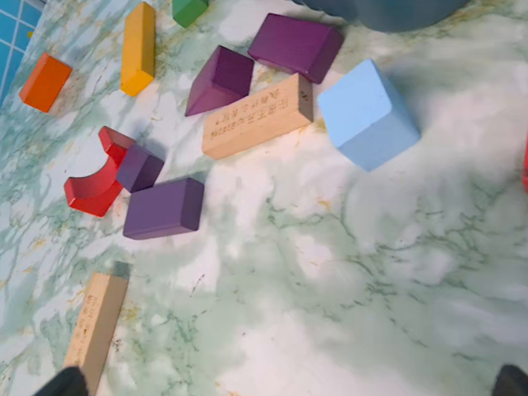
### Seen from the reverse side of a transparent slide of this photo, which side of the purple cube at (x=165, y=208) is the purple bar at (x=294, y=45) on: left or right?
left

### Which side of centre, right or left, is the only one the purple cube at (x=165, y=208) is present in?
left

